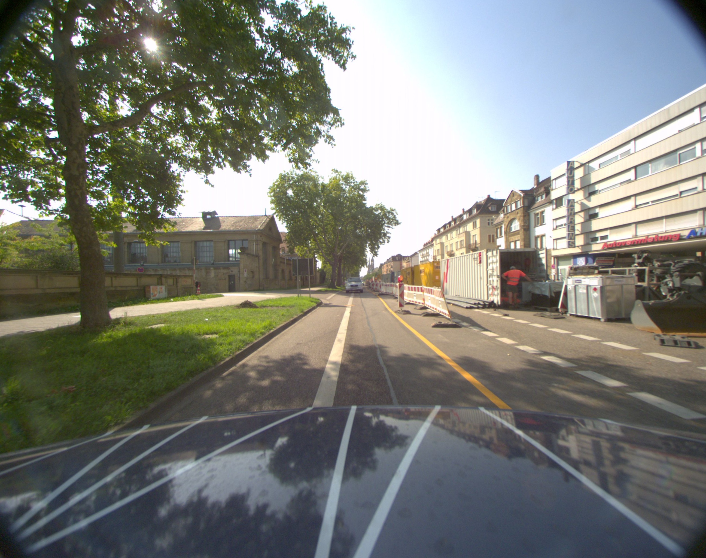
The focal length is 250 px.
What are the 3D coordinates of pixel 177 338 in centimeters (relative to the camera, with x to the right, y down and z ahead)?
(-453, 146, 637)

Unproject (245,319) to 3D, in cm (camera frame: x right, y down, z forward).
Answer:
(-420, 144, 957)

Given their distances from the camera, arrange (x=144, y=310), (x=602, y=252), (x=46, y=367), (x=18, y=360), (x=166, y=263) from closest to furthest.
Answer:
(x=46, y=367) < (x=18, y=360) < (x=144, y=310) < (x=602, y=252) < (x=166, y=263)

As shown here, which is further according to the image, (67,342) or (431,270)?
(431,270)

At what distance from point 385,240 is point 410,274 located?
659 inches

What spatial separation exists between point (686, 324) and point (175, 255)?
42551mm

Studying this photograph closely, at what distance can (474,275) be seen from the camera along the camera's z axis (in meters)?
12.5

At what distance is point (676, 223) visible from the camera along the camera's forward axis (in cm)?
2154

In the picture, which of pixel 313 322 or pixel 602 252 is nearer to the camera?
pixel 313 322

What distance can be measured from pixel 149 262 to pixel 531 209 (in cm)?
5544

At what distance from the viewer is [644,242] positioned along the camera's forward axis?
23514 mm

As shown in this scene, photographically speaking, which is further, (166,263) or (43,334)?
(166,263)

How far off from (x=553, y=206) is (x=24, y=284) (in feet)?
160

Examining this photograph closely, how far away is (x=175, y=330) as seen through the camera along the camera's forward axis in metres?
7.31

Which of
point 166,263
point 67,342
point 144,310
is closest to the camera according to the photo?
point 67,342

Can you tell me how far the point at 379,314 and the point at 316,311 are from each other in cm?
356

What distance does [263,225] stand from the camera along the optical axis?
34.0 metres

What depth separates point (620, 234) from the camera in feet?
85.5

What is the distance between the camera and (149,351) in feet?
17.2

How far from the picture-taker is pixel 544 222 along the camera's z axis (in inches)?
1447

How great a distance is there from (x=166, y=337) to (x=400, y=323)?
6.92 m

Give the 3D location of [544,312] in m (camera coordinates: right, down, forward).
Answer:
(7.42, 1.21, 9.70)

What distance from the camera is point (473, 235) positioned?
58106mm
